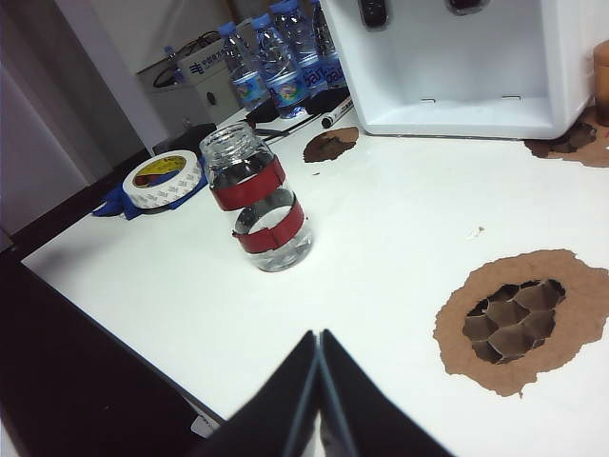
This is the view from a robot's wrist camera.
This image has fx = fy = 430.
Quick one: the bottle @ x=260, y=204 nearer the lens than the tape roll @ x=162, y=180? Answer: yep
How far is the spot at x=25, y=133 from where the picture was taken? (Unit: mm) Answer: 3469
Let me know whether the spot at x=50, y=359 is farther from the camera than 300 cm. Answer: nope
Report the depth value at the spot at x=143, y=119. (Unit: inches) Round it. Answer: 99
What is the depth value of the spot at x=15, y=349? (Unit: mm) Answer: 2046
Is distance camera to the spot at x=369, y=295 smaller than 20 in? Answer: yep
